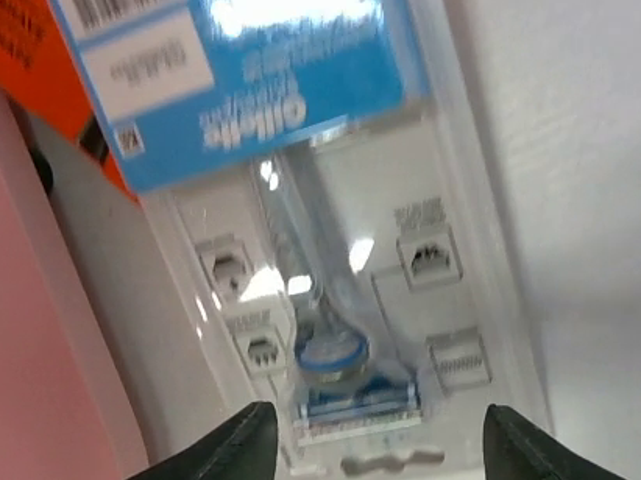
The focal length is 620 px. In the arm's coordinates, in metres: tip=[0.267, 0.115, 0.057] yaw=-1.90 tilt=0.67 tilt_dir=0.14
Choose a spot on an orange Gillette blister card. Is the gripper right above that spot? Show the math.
Orange Gillette blister card: at (14, 41)
Going straight down, the gripper lands at: (428, 345)
Error right in the image ~ -0.132 m
Error up in the image ~ 0.095 m
Image right, in the arm's axes = (cos(yaw), sin(yaw)) = (cos(-1.90), sin(-1.90)) = (-0.323, -0.946)
Image up, in the arm's axes = (-sin(yaw), cos(yaw)) = (0.946, -0.323)
Move = error right * image right + error up * image up = -0.132 * (-0.323, -0.946) + 0.095 * (0.946, -0.323) = (0.133, 0.094) m
Target = tip + move = (0.267, 0.115) + (0.133, 0.094) = (0.400, 0.209) m
Distance to move = sqrt(0.133**2 + 0.094**2) = 0.163 m
Lined up (within 0.02 m)? 0.163 >= 0.02, so no
